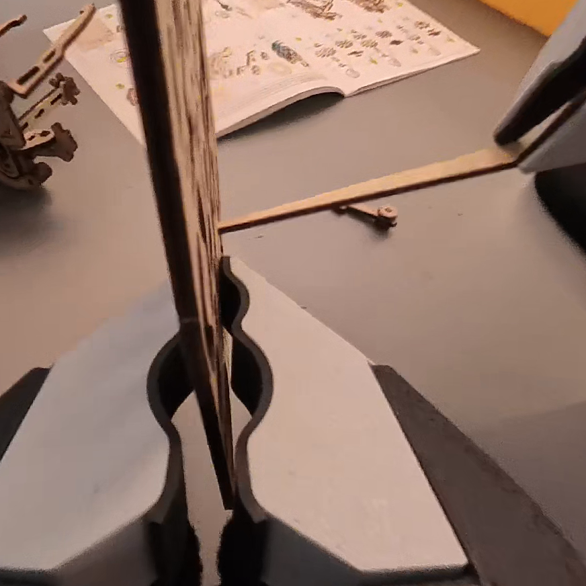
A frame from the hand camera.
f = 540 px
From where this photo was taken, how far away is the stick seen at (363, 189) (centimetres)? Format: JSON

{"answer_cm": 16.6}

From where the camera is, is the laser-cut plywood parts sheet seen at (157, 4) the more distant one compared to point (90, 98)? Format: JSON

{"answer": false}

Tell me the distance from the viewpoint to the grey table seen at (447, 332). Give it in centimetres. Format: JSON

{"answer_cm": 27.5}

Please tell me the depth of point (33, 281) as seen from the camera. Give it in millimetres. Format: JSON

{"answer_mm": 228}

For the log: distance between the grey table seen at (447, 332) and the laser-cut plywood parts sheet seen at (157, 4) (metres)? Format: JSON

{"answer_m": 0.244}

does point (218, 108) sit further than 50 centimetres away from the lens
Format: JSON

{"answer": false}

